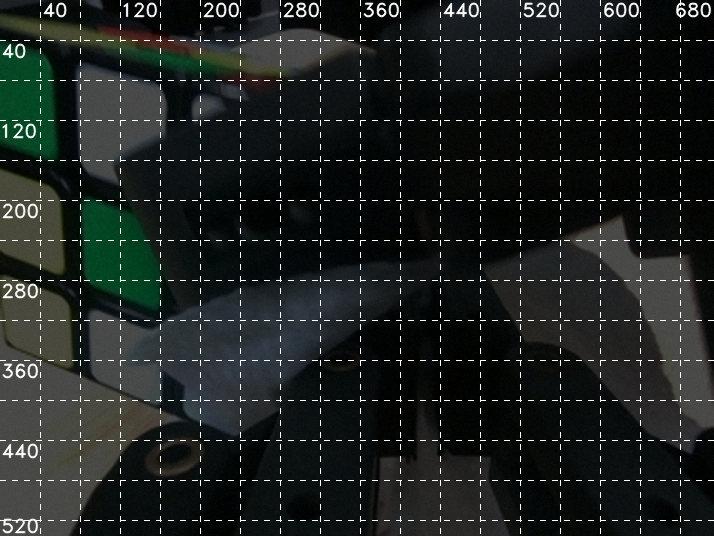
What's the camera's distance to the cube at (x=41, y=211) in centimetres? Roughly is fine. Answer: About 7 centimeters
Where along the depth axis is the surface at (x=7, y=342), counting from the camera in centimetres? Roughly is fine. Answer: About 8 centimeters
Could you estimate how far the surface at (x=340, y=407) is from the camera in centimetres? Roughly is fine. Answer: About 7 centimeters
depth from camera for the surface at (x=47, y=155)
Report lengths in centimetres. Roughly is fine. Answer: About 6 centimeters
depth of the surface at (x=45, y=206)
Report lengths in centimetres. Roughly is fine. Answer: About 7 centimeters
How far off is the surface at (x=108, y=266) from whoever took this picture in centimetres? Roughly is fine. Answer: About 7 centimeters
